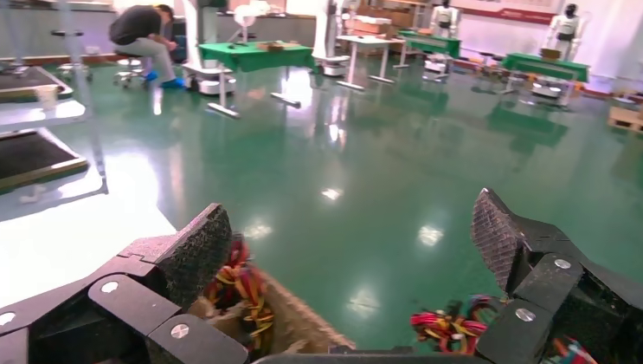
Operator: Work out how far the point at (243, 54) is from the camera's viewpoint. Tell me briefly.
Robot: The camera is 3.40 meters from the point at (243, 54).
Operator: I want to know how far the point at (276, 228) is from the camera. Tell me briefly.
Robot: 2.19 meters, roughly.
Operator: With the point at (174, 163) as zero, what's the depth of the point at (507, 128)? Tell me briefly.
Robot: My estimate is 1.47 meters.
Operator: what is distance of the point at (292, 18) to the camera
Tell me briefly.
Robot: Somewhere near 7.14 meters.
